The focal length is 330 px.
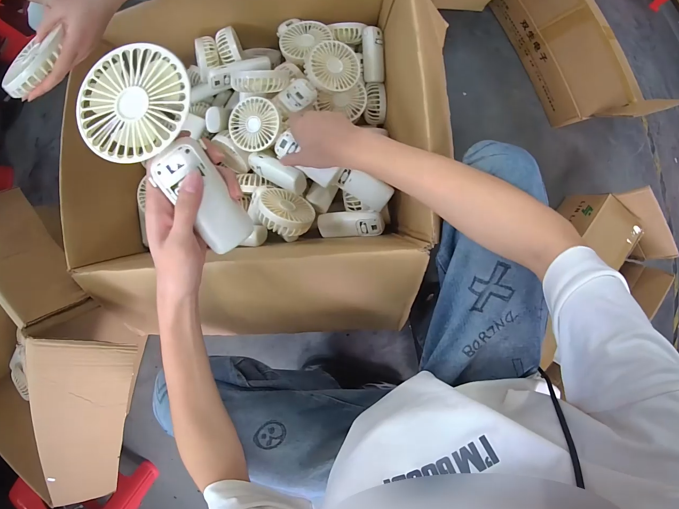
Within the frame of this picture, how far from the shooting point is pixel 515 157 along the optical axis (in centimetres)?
31.8

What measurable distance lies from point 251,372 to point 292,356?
0.983ft

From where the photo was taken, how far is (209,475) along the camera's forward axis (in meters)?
0.275

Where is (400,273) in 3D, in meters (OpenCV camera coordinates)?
(0.072, 0.023, 0.388)

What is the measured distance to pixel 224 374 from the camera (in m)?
0.361

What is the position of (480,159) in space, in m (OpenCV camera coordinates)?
(0.154, -0.107, 0.329)

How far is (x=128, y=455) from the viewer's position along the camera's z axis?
727 millimetres

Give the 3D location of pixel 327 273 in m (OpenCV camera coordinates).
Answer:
(-0.014, 0.023, 0.383)

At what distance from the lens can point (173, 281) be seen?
248 millimetres

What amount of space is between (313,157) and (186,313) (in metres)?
0.234

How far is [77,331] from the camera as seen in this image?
45.6 centimetres

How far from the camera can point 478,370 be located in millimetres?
350

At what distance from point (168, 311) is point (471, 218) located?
294 mm

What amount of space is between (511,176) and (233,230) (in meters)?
0.285

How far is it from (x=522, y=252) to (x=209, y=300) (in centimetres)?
37.5

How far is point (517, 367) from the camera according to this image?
342 mm

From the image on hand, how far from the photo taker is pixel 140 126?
191mm
